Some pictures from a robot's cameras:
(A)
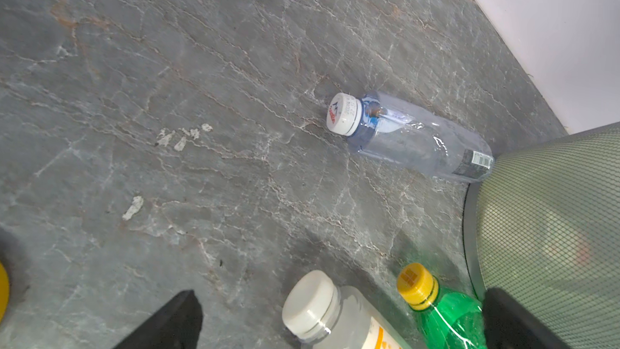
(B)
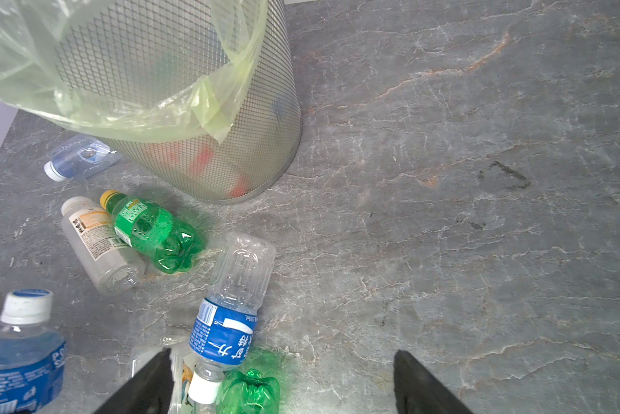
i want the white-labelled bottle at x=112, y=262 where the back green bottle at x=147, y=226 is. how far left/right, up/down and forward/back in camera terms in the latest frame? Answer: 46 millimetres to the right; 40 millimetres up; 5 millimetres back
